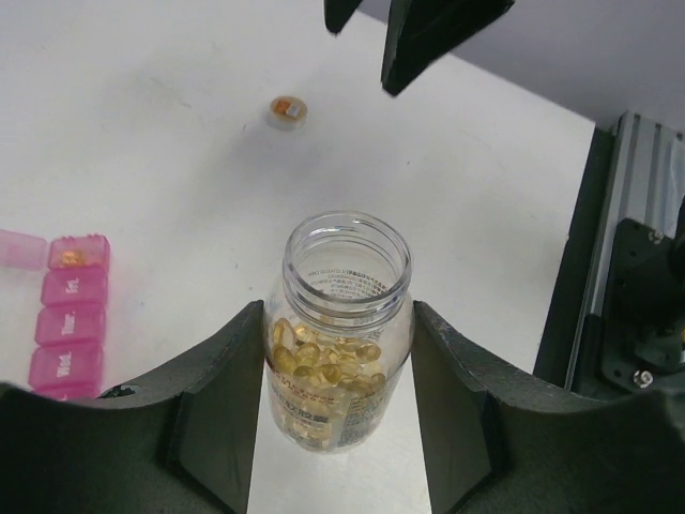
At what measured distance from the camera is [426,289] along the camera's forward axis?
37.0 cm

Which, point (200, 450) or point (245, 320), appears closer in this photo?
point (200, 450)

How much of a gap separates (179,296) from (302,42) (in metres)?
0.362

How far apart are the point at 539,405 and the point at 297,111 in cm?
42.0

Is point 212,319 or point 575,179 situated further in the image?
point 575,179

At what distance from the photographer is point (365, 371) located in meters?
0.124

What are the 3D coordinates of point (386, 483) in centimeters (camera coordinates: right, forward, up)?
(2.9, 28.6, -15.1)

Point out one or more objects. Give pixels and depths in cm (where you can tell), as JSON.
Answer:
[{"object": "over-steep tip dumping many pills", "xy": [326, 359], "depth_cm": 12.3}, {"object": "uncapped clear bottle", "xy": [345, 321]}]

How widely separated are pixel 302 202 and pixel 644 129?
48.7 centimetres

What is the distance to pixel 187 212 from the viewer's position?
367 mm

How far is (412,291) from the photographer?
366 millimetres

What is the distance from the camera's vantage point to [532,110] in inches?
20.80

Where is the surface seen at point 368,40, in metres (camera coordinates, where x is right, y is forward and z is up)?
(0.031, 0.544, 0.291)

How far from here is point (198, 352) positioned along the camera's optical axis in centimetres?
9.9

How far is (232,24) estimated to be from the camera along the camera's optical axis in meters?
0.512

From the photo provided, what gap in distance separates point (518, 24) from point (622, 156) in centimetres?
22.3

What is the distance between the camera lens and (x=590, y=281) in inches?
16.18

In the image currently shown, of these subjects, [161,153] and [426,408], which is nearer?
[426,408]
